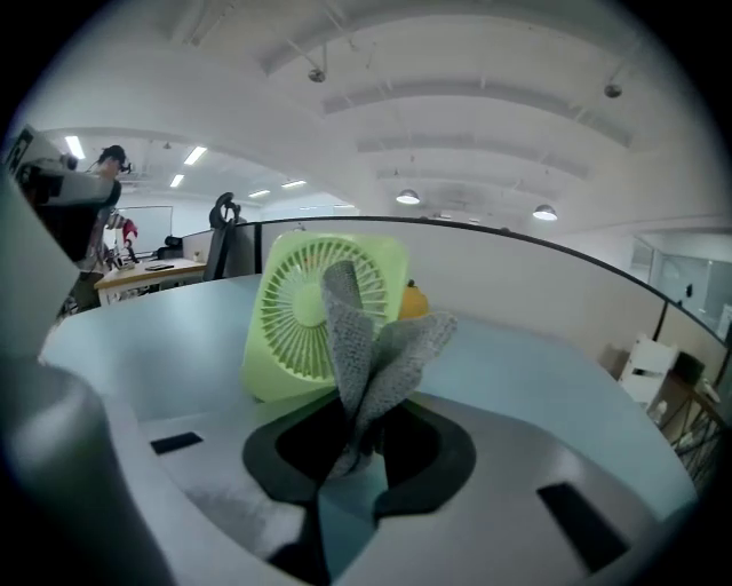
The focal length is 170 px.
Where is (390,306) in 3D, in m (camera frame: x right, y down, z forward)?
(0.018, 0.006, 0.127)

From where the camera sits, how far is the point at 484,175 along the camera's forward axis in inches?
133.58

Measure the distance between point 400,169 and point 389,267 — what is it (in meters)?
5.297

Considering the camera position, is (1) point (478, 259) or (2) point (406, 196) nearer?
(1) point (478, 259)

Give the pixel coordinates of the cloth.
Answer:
[370, 353]

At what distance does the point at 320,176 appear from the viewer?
2.922 m

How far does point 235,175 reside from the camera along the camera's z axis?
387.0cm

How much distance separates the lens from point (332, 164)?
3.015 metres

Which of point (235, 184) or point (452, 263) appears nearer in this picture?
point (452, 263)

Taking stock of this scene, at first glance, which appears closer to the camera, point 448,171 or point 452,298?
point 452,298

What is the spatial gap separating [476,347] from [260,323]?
0.346 metres

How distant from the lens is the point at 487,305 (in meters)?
0.421

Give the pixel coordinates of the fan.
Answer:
(300, 308)

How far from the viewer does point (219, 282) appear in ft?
1.747

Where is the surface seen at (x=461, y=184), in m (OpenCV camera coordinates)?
(2.753, -3.271, 4.070)

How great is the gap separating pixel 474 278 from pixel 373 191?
508.4 centimetres

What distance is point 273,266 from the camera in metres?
0.149

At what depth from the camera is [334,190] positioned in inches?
131.58

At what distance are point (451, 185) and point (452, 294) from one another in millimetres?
5572
